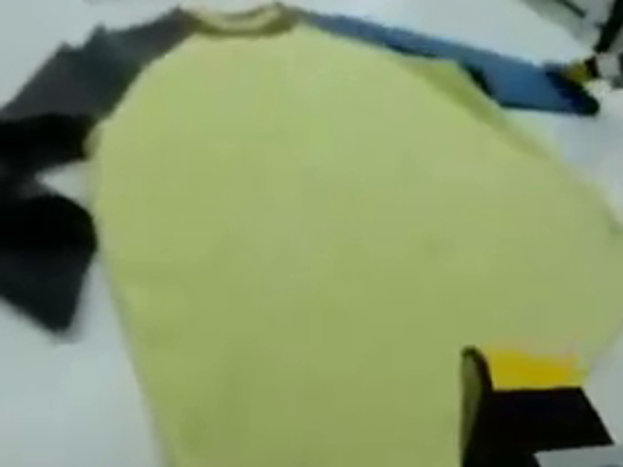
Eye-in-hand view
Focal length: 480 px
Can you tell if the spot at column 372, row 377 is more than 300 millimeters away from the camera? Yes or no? no
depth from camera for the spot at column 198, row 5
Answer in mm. It's 450 millimeters away.
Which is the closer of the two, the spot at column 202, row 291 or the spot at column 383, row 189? The nearer one is the spot at column 202, row 291.
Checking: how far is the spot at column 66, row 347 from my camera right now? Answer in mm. Roughly 187 millimeters.
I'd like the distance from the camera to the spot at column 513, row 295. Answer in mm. About 269 millimeters from the camera.
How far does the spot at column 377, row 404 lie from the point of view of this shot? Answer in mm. I'd say 207 millimeters.
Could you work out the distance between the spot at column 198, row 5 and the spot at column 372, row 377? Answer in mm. It comes to 407 millimeters.
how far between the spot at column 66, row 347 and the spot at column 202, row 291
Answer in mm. Somewhere around 69 millimeters.
